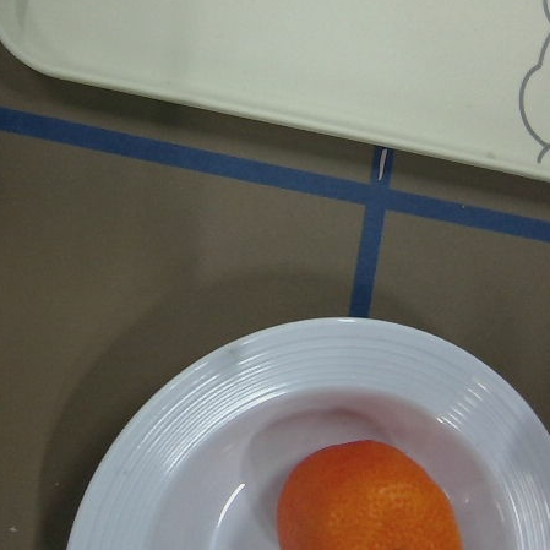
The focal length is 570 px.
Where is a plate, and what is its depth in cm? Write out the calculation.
Pixel: (177, 428)
Edge pixels: (120, 434), (548, 434)
Size in pixels = 548 − 120 = 428 px
Real size ≈ 17.7 cm
Depth = focal length × real size ÷ size in pixels = 570 × 17.7 ÷ 428 = 23.6 cm
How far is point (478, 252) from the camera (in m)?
0.274
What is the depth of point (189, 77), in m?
0.253
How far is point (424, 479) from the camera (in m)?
0.225
